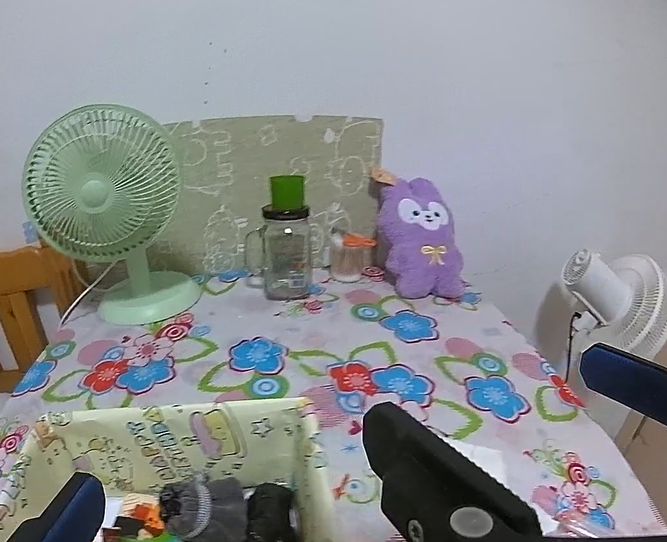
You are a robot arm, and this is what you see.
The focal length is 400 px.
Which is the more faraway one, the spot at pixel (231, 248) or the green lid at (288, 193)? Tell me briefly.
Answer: I'd go with the spot at pixel (231, 248).
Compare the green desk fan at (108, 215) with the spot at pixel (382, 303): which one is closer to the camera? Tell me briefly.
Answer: Looks like the green desk fan at (108, 215).
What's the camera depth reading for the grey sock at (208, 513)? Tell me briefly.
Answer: It's roughly 20.1cm from the lens.
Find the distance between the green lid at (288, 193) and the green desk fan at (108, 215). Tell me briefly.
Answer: The distance is about 25.4cm.
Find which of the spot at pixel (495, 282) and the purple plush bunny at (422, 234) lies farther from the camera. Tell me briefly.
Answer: The spot at pixel (495, 282).
